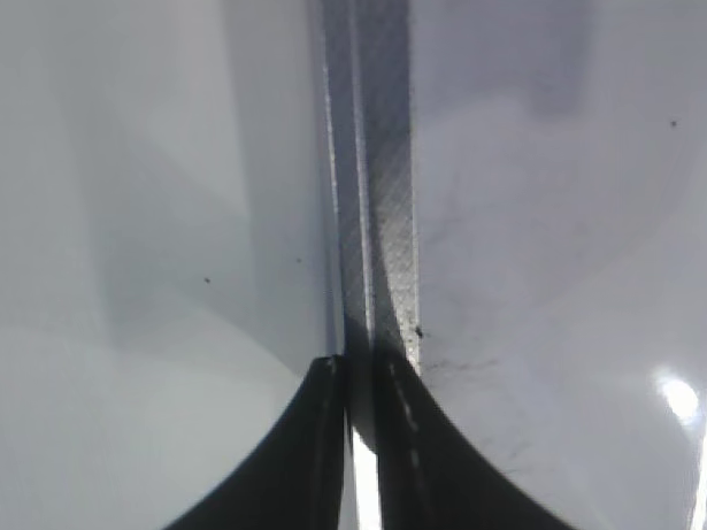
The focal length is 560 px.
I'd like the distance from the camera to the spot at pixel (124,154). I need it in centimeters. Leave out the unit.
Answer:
10.3
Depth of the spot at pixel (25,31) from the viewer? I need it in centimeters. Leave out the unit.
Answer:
9.3
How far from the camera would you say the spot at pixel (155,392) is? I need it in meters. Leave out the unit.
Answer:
0.120
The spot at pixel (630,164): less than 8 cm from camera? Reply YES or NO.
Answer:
NO
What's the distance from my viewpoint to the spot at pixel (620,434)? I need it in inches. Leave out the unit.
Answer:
5.4
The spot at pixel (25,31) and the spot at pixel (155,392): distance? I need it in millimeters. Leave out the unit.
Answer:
72
